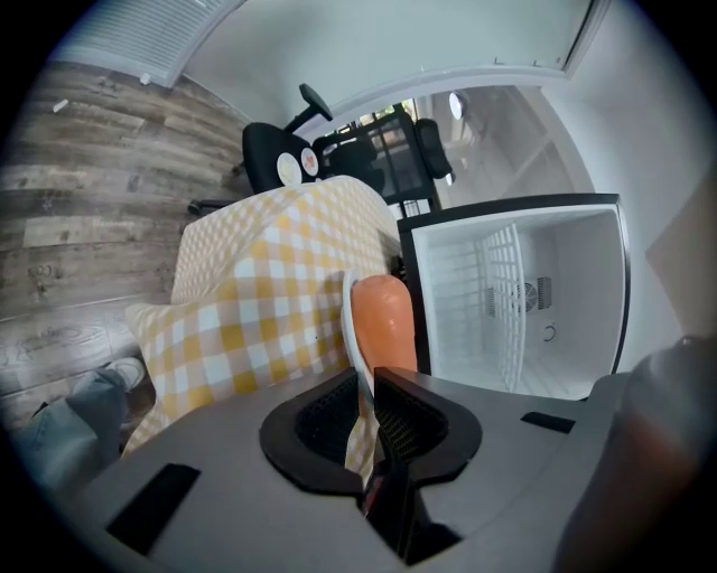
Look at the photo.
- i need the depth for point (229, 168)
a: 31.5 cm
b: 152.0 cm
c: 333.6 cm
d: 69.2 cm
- d
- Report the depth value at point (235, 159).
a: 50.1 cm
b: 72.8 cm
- b
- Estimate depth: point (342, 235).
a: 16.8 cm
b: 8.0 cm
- a
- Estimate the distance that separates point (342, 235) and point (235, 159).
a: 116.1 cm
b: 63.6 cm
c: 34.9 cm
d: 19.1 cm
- a
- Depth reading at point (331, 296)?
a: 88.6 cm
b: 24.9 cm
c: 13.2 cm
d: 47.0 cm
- c
